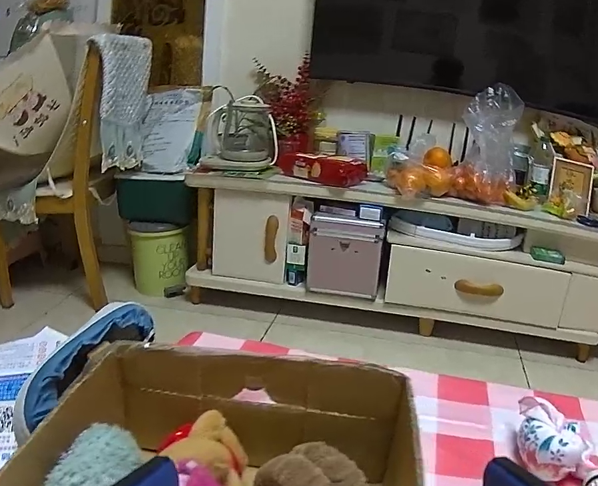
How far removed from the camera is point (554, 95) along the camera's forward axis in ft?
4.450

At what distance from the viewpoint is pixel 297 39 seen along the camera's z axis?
1.526 m

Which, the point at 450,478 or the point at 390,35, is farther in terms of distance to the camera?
the point at 390,35

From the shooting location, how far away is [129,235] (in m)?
1.609

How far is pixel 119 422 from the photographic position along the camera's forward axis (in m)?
0.330

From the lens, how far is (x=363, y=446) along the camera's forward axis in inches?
12.37

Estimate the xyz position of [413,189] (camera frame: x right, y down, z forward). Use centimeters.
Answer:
(29.9, -14.6, 129.5)

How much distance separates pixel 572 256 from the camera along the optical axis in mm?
1291

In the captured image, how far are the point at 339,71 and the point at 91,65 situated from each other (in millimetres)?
734

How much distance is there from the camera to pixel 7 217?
1376mm

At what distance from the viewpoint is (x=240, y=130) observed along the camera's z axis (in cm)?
148.1

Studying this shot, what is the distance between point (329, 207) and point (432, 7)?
0.711 m

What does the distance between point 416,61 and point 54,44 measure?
1033 millimetres

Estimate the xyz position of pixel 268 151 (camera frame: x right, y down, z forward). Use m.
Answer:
(-0.092, -0.277, 1.487)

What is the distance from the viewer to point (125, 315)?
0.563 m

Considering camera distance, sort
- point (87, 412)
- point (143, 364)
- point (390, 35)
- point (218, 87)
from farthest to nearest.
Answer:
point (218, 87) > point (390, 35) > point (143, 364) > point (87, 412)

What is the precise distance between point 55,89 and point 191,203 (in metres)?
0.564

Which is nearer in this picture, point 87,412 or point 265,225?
point 87,412

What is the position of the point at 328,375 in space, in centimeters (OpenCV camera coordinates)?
(1.9, 8.5, 31.2)

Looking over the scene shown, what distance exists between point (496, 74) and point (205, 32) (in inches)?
37.17

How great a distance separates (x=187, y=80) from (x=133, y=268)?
2.340ft

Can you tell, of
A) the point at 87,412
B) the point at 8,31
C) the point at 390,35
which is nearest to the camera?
the point at 87,412

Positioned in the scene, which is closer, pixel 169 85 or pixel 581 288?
pixel 581 288
